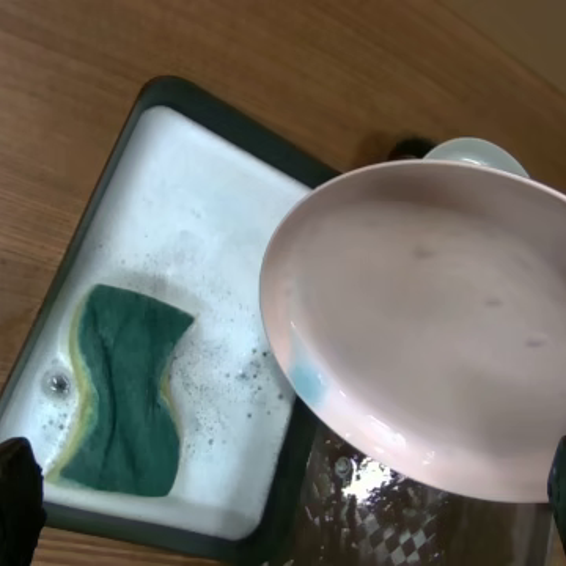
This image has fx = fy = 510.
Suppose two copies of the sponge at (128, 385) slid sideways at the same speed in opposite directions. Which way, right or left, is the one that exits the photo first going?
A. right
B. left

B

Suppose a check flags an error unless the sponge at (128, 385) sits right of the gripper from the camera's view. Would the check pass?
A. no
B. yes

A

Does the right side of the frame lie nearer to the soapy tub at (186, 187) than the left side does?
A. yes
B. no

B

